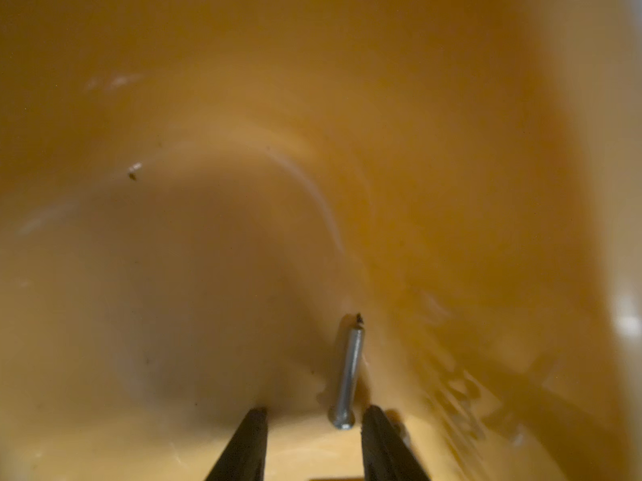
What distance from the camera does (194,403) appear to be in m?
0.086

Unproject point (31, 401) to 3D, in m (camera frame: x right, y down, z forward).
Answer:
(-0.092, 0.048, 0.080)

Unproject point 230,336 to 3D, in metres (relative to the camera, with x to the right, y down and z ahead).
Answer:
(-0.029, 0.029, 0.082)

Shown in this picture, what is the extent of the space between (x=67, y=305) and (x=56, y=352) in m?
0.015

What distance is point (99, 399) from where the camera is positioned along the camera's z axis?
0.268 feet

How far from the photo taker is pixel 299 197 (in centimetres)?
7.7

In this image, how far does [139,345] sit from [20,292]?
35mm

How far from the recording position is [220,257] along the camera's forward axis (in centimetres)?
7.7

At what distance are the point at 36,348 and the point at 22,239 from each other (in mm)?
31

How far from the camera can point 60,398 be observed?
8.0 cm

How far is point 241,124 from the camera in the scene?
0.072 meters

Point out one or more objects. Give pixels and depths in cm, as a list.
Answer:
- screw (348, 375): 8.9 cm

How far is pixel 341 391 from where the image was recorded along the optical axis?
0.089m

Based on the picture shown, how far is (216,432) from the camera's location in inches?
3.50

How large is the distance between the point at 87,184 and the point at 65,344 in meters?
0.046

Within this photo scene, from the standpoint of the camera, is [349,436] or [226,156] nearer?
[226,156]
